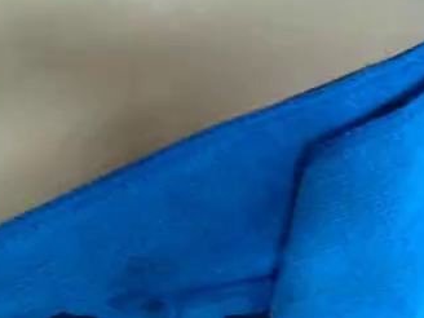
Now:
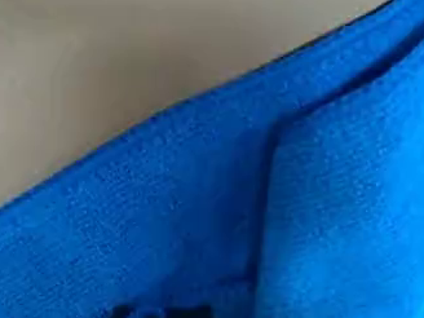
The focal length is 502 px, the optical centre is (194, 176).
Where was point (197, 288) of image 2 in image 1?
[225, 284]
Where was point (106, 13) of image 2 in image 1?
[179, 38]
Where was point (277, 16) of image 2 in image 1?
[317, 54]
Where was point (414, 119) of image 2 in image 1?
out of view
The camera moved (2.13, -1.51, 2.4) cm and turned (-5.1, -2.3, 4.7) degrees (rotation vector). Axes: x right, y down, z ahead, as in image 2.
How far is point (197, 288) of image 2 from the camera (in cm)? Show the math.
Same point in image 1: (225, 284)
Lens distortion: small
With the camera's turn undone = (225, 284) rotated by (5.1, 2.3, -4.7) degrees = (252, 235)
Disparity in x = 252 - 197 = 55 px
Pixels from centre = 252 - 194 = 58 px
Depth = (focal length * move right - pixels from centre * move ahead) / disparity = (502 * 2.13 - 58 * 2.4) / 55 = (1069.26 - 139.2) / 55 = 930.06 / 55 = 16.9 cm
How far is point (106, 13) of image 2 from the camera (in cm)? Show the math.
Same point in image 1: (179, 38)
Lens distortion: small
With the camera's turn undone = (179, 38) rotated by (5.1, 2.3, -4.7) degrees = (186, -10)
Disparity in x = 186 - 106 = 80 px
Pixels from centre = 186 - 194 = -8 px
Depth = (focal length * move right - pixels from centre * move ahead) / disparity = (502 * 2.13 - (-8) * 2.4) / 80 = (1069.26 - (-19.2)) / 80 = 1088.46 / 80 = 13.6 cm
